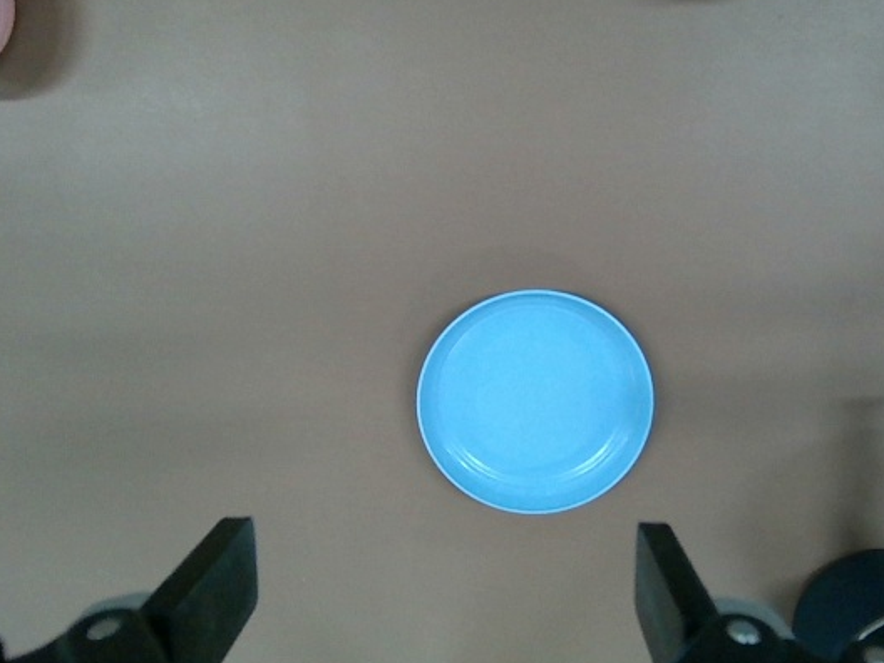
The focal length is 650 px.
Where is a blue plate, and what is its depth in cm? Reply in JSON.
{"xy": [536, 387], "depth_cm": 55.8}
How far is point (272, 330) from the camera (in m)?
0.557
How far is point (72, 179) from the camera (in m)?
0.532
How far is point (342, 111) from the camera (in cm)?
51.9
